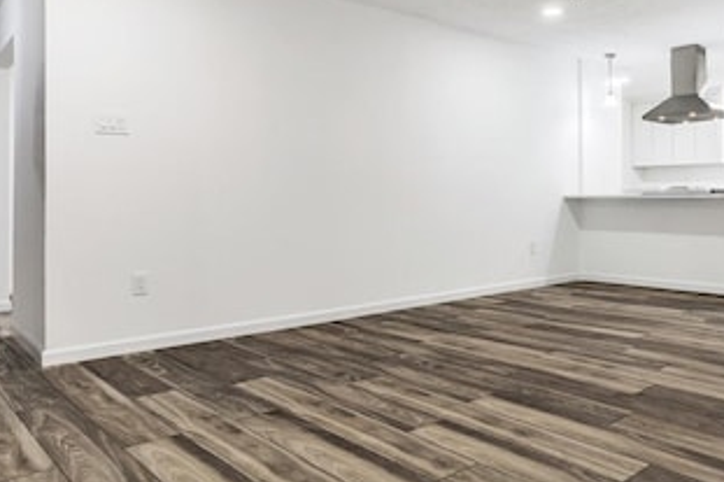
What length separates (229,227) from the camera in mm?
4447

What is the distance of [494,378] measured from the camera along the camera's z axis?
3081 mm

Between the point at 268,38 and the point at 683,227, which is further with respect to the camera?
the point at 683,227

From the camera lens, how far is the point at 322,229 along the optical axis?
4.81 metres

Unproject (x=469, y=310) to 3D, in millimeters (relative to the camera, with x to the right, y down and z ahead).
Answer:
(902, 566, 5023)

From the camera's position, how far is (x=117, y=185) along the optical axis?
408 centimetres

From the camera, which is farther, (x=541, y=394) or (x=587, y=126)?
(x=587, y=126)

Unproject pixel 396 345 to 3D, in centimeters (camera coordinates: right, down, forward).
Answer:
(25, 64, 392)

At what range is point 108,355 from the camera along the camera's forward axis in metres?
4.06

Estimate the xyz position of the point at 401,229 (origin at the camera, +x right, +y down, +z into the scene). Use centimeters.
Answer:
(37, -11, 521)

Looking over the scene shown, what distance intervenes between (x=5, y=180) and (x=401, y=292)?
370 centimetres

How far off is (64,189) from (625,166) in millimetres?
7591

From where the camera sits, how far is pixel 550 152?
20.6ft

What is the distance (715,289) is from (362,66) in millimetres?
3750

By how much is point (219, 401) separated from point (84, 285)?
1.44 metres

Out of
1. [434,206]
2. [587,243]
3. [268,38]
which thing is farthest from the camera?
[587,243]

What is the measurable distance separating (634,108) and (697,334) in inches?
241

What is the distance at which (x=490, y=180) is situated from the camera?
578 centimetres

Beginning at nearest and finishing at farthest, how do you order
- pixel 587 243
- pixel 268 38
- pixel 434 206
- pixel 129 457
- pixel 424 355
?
pixel 129 457 → pixel 424 355 → pixel 268 38 → pixel 434 206 → pixel 587 243

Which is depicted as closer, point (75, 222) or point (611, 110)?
point (75, 222)

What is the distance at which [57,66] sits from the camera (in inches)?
154

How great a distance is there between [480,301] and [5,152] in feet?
14.5

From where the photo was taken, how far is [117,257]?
410 cm
